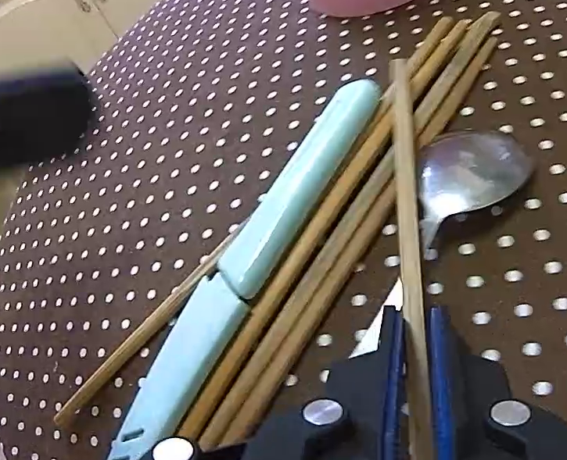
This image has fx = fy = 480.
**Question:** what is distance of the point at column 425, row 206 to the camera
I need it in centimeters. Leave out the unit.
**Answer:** 13.7

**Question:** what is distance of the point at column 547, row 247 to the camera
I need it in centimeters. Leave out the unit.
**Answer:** 12.2

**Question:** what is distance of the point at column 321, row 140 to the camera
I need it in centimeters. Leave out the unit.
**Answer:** 15.5

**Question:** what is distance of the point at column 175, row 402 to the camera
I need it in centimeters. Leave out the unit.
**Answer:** 13.2

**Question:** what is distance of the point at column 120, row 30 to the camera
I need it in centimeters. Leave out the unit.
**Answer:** 94.7

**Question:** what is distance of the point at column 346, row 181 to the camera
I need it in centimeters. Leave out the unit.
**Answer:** 15.3

